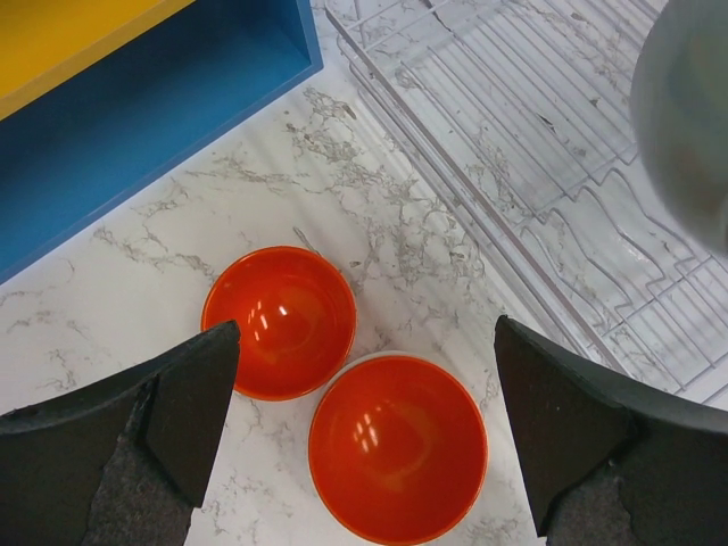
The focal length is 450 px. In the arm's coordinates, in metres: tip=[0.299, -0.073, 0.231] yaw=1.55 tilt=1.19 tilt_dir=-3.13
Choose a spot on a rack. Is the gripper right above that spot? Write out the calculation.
Rack: at (502, 97)
Where the gripper would land: (389, 375)
Gap right in the picture ~ 0.110 m
Gap up in the picture ~ 0.262 m
Picture right, in the arm's axes = (cos(yaw), sin(yaw)) = (cos(1.55), sin(1.55)) = (0.021, 1.000)
Picture up, in the arm's axes = (-sin(yaw), cos(yaw)) = (-1.000, 0.021)
Move = gap right * picture right + gap up * picture up = 0.110 * (0.021, 1.000) + 0.262 * (-1.000, 0.021) = (-0.260, 0.116) m
Goal = tip + move = (0.299, -0.073) + (-0.260, 0.116) = (0.039, 0.043) m
Length of the move = sqrt((-0.260)**2 + 0.116**2) = 0.285 m
Lined up (within 0.02 m)? 0.285 >= 0.02, so no
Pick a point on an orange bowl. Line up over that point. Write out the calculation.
Orange bowl: at (289, 300)
Where the gripper would land: (389, 375)
Gap right in the picture ~ -0.079 m
Gap up in the picture ~ 0.061 m
Picture right, in the arm's axes = (cos(yaw), sin(yaw)) = (cos(1.55), sin(1.55)) = (0.021, 1.000)
Picture up, in the arm's axes = (-sin(yaw), cos(yaw)) = (-1.000, 0.021)
Move = gap right * picture right + gap up * picture up = -0.079 * (0.021, 1.000) + 0.061 * (-1.000, 0.021) = (-0.063, -0.078) m
Goal = tip + move = (0.299, -0.073) + (-0.063, -0.078) = (0.236, -0.151) m
Length of the move = sqrt((-0.063)**2 + (-0.078)**2) = 0.100 m
Lined up already (within 0.02 m)? 0.100 >= 0.02, so no
